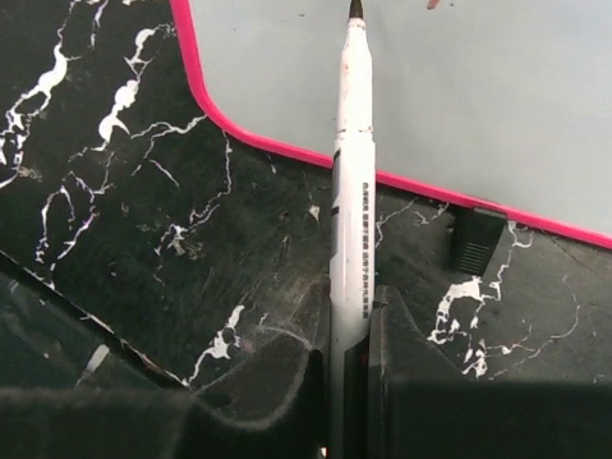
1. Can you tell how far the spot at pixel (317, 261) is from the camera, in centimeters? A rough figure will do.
24 centimeters or so.
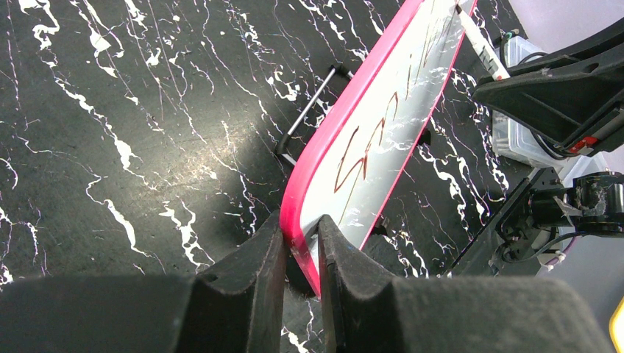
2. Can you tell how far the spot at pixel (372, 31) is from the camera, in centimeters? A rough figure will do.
45 centimeters or so.
